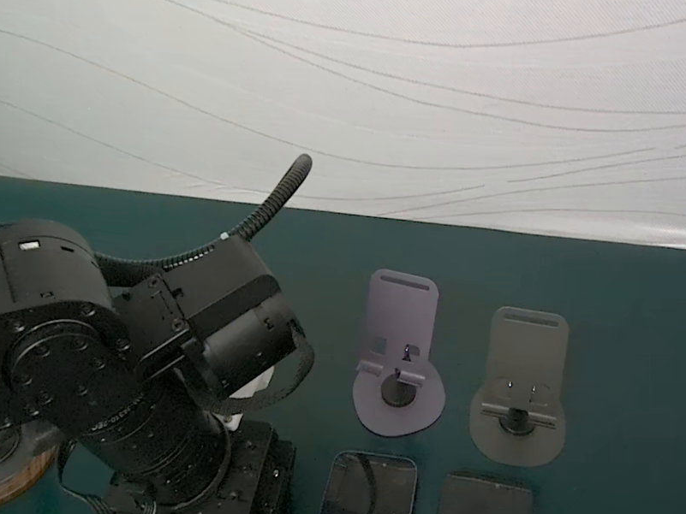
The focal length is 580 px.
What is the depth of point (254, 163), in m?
0.733
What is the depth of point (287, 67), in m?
0.636
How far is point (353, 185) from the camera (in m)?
0.721
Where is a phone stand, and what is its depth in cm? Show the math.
Location: (412, 410)
Endpoints: (399, 273), (399, 435)
Size in the image = 435 − 273 = 162 px
Real size ≈ 13.8 cm
Depth = focal length × real size / size in the image = 580 × 13.8 / 162 = 49.4 cm
